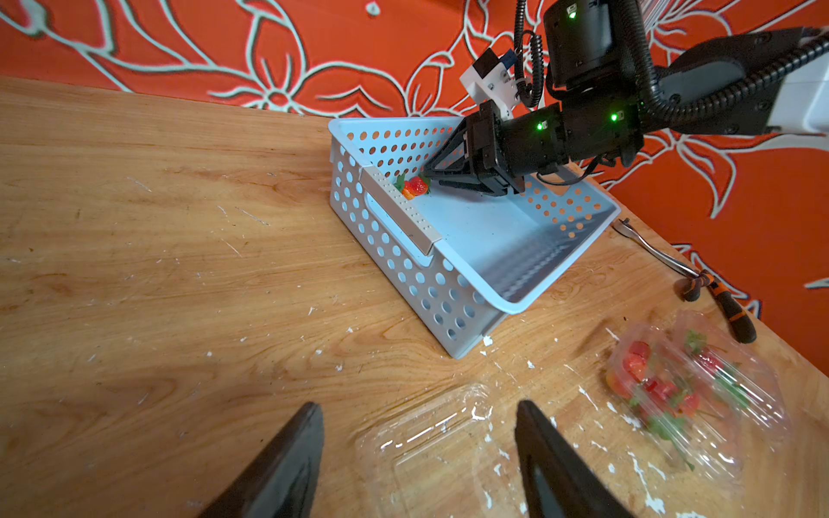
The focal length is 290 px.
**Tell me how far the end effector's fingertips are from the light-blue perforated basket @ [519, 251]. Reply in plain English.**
The gap between the jaw tips and the light-blue perforated basket @ [519, 251] is about 30.2 cm.

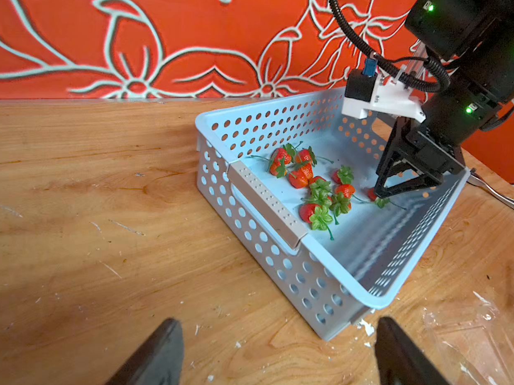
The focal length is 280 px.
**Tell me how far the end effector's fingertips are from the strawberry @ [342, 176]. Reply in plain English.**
The gap between the jaw tips and the strawberry @ [342, 176] is about 29.9 cm.

